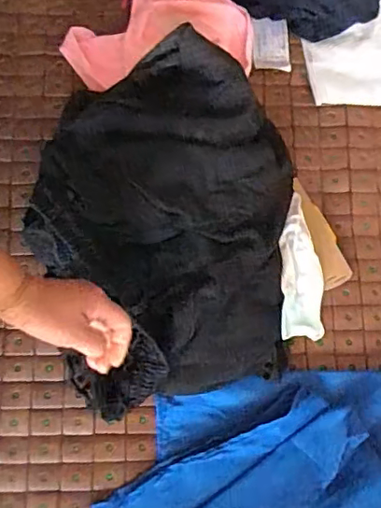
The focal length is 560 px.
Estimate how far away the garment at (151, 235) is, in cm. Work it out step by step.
Edge pixels: (180, 26), (177, 395)
Actual span ≈ 42.3 cm
Span in the image = √((180 - 177)² + (395 - 26)²) = 369 px
Distance from the camera = focal length · actual span / span in the image = 560 · 42.3 / 369 = 64.2 cm
